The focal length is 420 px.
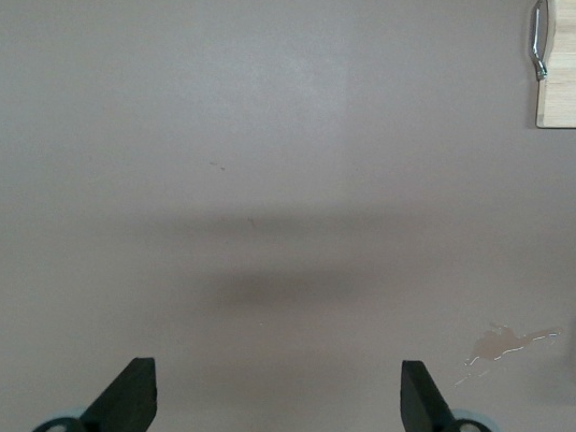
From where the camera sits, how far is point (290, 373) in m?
0.583

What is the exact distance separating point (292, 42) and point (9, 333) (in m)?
0.527

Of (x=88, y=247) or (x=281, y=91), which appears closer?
(x=281, y=91)

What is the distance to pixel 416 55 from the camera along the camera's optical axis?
50.1 cm

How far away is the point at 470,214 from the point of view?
0.542 meters

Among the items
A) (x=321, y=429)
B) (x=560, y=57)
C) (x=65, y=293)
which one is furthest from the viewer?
(x=321, y=429)

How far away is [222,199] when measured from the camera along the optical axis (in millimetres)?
533

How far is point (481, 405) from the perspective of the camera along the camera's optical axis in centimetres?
59.9

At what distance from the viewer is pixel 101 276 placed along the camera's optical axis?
1.809 feet

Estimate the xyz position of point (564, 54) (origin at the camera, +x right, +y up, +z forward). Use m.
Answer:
(0.343, 0.200, 0.495)

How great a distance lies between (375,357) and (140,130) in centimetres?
43.4

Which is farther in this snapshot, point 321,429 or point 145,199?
point 321,429

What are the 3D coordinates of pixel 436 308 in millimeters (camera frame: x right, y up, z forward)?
(206, -129, 568)

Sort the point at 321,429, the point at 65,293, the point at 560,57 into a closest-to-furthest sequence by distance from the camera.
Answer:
the point at 560,57 < the point at 65,293 < the point at 321,429

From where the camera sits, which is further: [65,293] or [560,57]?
[65,293]

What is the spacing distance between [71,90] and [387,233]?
1.407 feet

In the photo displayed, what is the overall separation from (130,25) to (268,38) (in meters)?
0.161

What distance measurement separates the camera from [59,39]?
0.493 metres

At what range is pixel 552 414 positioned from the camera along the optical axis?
603 mm

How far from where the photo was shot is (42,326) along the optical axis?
56.4 cm

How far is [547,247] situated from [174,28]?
0.559m

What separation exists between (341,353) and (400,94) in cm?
35.5

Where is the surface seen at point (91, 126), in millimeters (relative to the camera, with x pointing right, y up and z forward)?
(-238, 109, 513)
